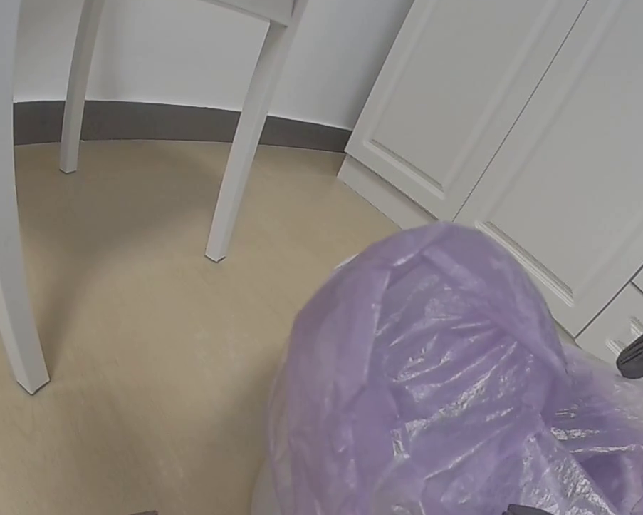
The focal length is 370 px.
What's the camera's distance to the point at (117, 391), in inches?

13.2 in

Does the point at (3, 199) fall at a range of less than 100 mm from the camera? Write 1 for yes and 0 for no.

0

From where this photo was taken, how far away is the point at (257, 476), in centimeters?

31.8 cm

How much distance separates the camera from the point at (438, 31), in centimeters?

85.1 cm

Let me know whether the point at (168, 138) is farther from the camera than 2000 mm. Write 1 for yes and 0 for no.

0

